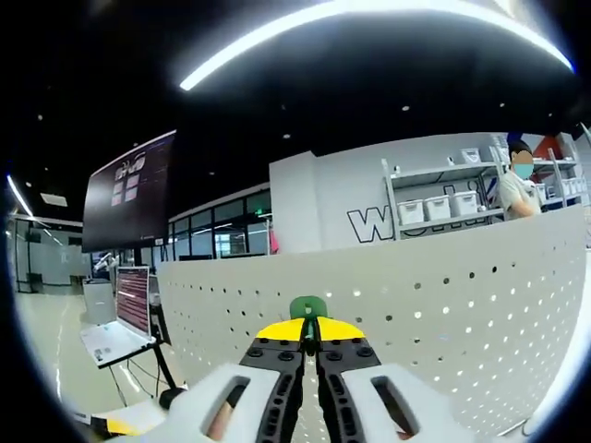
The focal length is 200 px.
the camera and the green hook at x=307, y=307 more than 0.28 m apart? Return a boolean.
=> false
How far back from the lens is pixel x=174, y=255? Answer in m.
=> 4.73
Estimate the depth separation of pixel x=189, y=221 relative to pixel x=357, y=188. Answer in m.
=> 1.93
How far away from the viewer does pixel x=420, y=88 sit? Answer in m.
=> 1.54
how about pixel x=196, y=239, is it farther than 6.1 m from the camera
Return a boolean.
=> false
If I'm looking through this camera, how far away is pixel x=244, y=234? Answer in m.
=> 3.89
